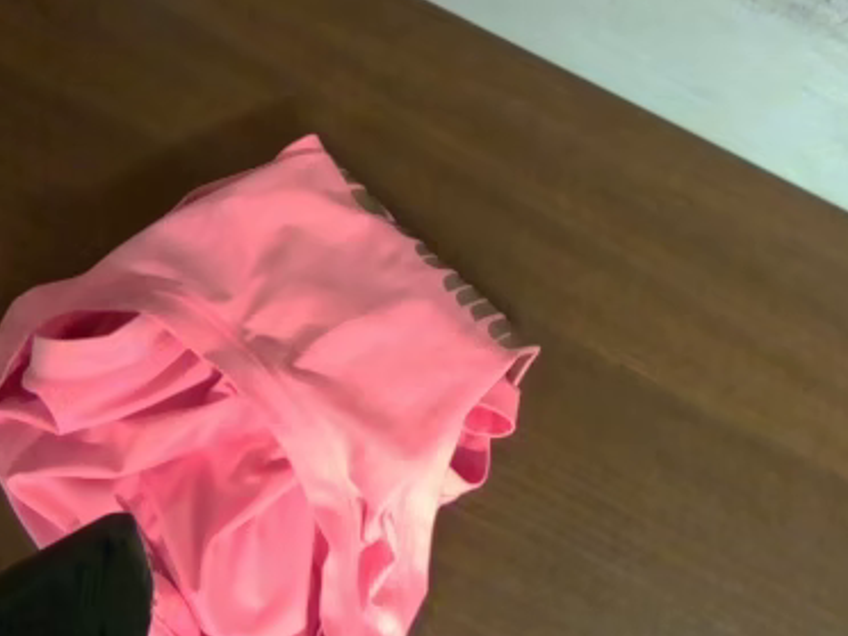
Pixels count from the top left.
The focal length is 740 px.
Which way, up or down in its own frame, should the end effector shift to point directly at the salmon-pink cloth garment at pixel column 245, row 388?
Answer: down
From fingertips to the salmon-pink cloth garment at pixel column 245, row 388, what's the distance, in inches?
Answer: 9.4
